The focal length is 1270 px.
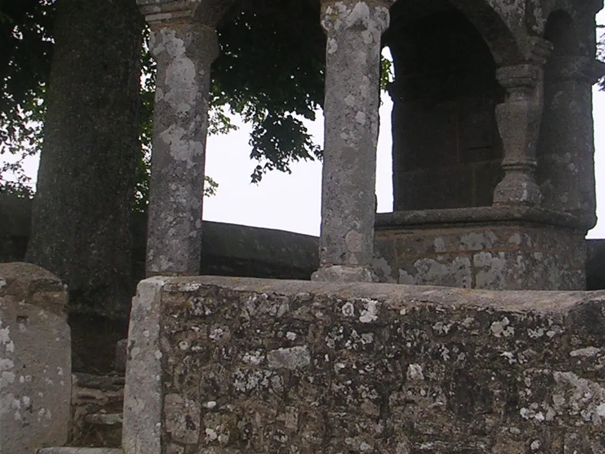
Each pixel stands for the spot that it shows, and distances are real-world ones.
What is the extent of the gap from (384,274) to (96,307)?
89.1 inches

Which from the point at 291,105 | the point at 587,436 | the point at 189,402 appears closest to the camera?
the point at 587,436

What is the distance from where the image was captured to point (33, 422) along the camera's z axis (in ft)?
23.8

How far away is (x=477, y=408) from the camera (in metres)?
5.32

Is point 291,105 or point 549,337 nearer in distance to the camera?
point 549,337

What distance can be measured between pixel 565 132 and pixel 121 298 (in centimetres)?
383

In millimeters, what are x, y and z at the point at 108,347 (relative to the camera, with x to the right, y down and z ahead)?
(-1493, 925, 9821)

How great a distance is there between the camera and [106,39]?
1036 cm

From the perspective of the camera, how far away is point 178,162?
8.80 m

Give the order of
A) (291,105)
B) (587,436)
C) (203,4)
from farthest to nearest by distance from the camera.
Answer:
(291,105)
(203,4)
(587,436)

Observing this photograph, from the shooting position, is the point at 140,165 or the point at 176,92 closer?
the point at 176,92

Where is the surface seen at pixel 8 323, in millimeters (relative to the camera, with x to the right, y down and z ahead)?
(-1670, 548, 7268)

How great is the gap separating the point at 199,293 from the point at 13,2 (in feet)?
25.0

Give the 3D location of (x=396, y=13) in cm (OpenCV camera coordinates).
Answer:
(82, -187, 1105)

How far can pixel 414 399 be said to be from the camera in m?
5.49

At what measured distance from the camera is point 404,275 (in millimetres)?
9865

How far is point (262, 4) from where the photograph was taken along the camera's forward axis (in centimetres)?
1250

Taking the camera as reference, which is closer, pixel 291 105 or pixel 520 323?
pixel 520 323

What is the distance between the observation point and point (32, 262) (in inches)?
396

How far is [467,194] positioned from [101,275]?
3248 millimetres

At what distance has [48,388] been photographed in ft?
24.2

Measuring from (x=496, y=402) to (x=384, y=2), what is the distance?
3.72 metres

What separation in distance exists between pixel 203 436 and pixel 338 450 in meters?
0.78
